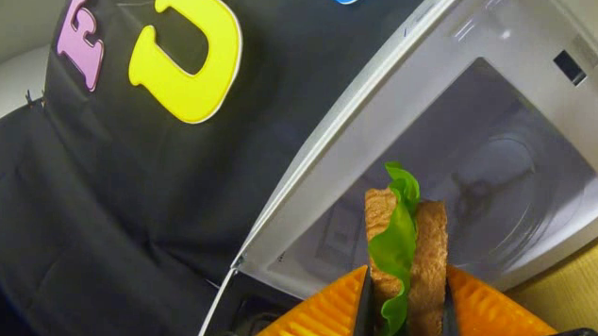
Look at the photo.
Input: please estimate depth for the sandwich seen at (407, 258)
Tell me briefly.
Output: It's about 11.8 cm away.
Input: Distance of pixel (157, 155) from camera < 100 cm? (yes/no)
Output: Yes.
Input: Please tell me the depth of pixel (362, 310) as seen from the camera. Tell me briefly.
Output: About 10.2 cm from the camera.
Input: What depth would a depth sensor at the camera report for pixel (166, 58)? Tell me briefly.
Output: Roughly 56.7 cm.
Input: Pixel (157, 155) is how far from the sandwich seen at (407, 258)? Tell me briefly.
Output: About 71.1 cm apart.
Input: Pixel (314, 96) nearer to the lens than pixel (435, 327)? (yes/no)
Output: No.
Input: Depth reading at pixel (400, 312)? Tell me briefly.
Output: Approximately 10.7 cm.
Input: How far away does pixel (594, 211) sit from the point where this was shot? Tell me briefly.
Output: Estimated at 14.5 cm.
